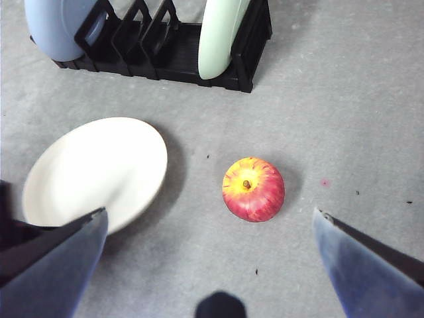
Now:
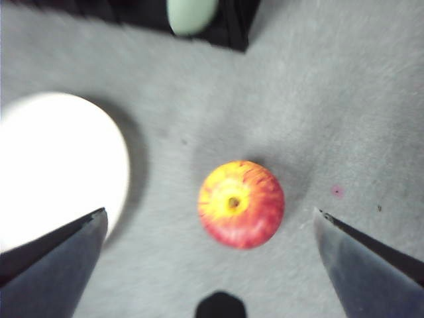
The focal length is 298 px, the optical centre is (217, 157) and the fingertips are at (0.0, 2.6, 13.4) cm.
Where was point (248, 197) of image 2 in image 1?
[257, 178]
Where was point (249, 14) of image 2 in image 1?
[252, 65]
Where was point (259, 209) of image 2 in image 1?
[264, 185]
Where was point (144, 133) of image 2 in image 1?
[176, 152]
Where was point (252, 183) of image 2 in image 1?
[259, 168]
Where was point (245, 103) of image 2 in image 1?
[252, 126]
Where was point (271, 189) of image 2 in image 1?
[272, 172]
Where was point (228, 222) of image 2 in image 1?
[243, 196]
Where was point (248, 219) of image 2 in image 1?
[258, 193]
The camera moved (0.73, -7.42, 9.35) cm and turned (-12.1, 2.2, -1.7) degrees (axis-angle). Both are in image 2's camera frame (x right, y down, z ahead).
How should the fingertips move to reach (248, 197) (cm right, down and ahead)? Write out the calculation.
In image 1: (257, 178)
Lens distortion: small
With the camera's turn undone = (257, 178) rotated by (12.1, -2.2, 1.7) degrees = (246, 116)
Shift in y = 116 - 197 = -81 px
Pixels from centre = 116 - 157 = -41 px
Depth = (focal length × move down - pixels from centre × move ahead) / shift = (298 × (-7.42) - (-41) × 9.35) / (-81) = (-2211.16 - (-383.35)) / (-81) = -1827.81 / (-81) = 22.6 cm
Right of the camera = (x - centre x) × depth / focal length = (248 - 217) × 22.6 / 298 = 2.4 cm
Down from the camera = (y - centre y) × depth / focal length = (197 - 157) × 22.6 / 298 = 3.0 cm
Offset = (right, down, depth) - fingertips = (2.4, 3.0, 22.6) - (0.0, 2.6, 13.4) = (2.4, 0.4, 9.2) cm
Between the fingers? no
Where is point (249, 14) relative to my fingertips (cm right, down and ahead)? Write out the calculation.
In image 1: (252, 65)
Lens distortion: small
With the camera's turn undone = (252, 65) rotated by (12.1, -2.2, 1.7) degrees = (247, -8)
Shift in y = -8 - 14 = -22 px
Pixels from centre = -8 - 157 = -165 px
Depth = (focal length × move down - pixels from centre × move ahead) / shift = (298 × (-7.42) - (-165) × 9.35) / (-22) = (-2211.16 - (-1542.75)) / (-22) = -668.41 / (-22) = 30.4 cm
Right of the camera = (x - centre x) × depth / focal length = (249 - 217) × 30.4 / 298 = 3.3 cm
Down from the camera = (y - centre y) × depth / focal length = (14 - 157) × 30.4 / 298 = -14.6 cm
Offset = (right, down, depth) - fingertips = (3.3, -14.6, 30.4) - (0.0, 2.6, 13.4) = (3.3, -17.2, 17.0) cm
Between the fingers? no
